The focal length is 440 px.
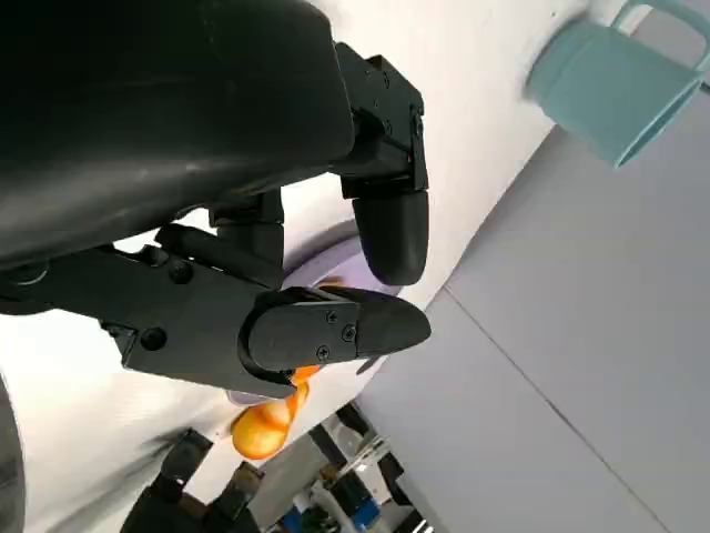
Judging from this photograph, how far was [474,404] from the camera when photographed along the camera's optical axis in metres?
0.610

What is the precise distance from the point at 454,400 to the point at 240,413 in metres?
0.312

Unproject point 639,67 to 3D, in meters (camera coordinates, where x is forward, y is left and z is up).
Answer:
(0.262, -0.169, 0.122)

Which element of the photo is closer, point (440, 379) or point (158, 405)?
point (158, 405)

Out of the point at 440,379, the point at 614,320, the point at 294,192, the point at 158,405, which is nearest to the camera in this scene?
the point at 294,192

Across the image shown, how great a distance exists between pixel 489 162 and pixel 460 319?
0.271 meters

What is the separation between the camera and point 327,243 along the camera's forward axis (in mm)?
305

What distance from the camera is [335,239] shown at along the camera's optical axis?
1.009 ft

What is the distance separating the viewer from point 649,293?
435 mm

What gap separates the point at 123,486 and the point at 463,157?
1.386 feet

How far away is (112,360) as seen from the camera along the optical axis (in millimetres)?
247

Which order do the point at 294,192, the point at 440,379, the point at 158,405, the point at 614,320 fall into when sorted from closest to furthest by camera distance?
the point at 294,192, the point at 158,405, the point at 614,320, the point at 440,379

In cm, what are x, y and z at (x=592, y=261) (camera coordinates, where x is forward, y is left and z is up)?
(46.5, -24.8, 0.7)

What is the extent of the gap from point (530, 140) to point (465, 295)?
23.7cm

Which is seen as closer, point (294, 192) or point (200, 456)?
point (294, 192)

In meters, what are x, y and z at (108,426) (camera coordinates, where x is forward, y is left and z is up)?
(0.300, 0.175, -0.111)

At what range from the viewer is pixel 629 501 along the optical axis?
0.480 m

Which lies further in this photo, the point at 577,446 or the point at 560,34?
the point at 577,446

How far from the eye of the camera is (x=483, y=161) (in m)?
0.373

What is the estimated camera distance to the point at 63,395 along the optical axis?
0.240 metres

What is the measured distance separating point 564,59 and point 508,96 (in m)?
0.041

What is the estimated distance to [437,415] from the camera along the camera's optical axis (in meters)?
0.663

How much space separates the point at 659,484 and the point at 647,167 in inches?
13.06
